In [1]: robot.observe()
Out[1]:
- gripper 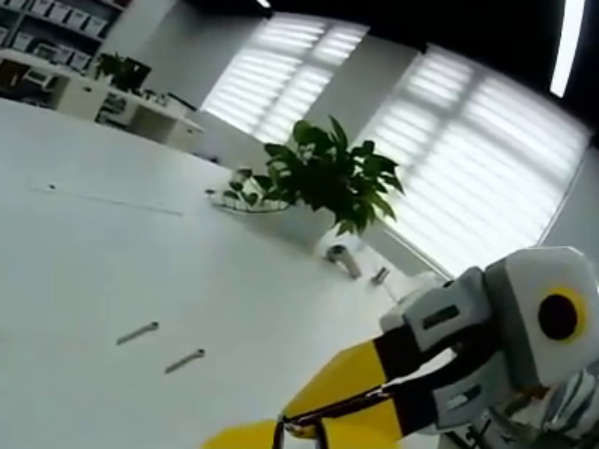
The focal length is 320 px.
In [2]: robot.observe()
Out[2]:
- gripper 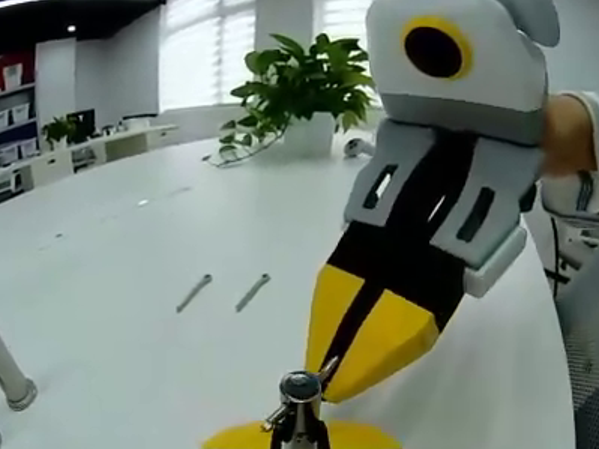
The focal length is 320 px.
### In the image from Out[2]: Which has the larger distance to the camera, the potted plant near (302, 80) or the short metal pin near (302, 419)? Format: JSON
{"estimate": "potted plant"}

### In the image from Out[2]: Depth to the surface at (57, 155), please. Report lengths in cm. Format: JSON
{"estimate_cm": 216.0}

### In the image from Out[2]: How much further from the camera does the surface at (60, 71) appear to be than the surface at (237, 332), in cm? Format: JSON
{"estimate_cm": 340.3}

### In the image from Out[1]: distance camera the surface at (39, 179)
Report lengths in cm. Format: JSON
{"estimate_cm": 35.1}

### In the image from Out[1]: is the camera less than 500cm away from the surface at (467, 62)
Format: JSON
{"estimate": true}

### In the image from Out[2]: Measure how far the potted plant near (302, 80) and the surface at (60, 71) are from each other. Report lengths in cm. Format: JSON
{"estimate_cm": 523.5}

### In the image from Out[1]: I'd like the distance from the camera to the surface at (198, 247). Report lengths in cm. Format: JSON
{"estimate_cm": 48.3}

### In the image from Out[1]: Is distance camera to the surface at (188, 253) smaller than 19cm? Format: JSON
{"estimate": false}

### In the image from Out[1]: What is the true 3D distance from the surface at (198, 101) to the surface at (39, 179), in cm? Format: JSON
{"estimate_cm": 416.0}

